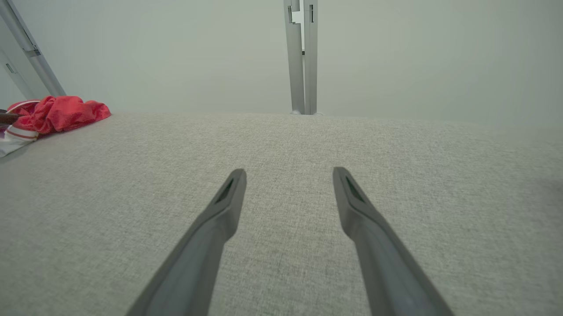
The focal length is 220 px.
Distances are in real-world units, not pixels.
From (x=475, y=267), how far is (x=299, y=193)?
0.377 feet

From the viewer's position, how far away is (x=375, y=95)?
55.8cm

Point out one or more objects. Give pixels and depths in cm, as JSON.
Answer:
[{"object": "metal post", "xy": [297, 57], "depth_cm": 57.0}, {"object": "garment", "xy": [57, 116], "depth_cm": 33.4}]

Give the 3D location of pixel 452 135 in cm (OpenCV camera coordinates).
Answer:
(19.2, -2.4, 23.7)

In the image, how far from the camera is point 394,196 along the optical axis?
0.164 m

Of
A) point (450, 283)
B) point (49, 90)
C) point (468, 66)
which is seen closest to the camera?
point (450, 283)

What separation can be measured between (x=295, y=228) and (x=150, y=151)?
0.204 metres

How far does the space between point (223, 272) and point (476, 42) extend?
62.8cm

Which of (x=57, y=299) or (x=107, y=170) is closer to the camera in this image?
(x=57, y=299)

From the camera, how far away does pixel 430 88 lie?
20.16 inches

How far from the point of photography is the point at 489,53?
0.441 meters

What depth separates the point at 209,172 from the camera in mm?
208

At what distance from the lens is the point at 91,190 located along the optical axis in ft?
0.669

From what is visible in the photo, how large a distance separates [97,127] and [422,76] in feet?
2.199

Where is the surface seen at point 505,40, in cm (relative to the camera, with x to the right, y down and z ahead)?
(46.4, -24.4, 42.0)

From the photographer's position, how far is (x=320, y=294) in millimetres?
114

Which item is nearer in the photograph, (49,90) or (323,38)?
(323,38)

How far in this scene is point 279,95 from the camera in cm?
64.6
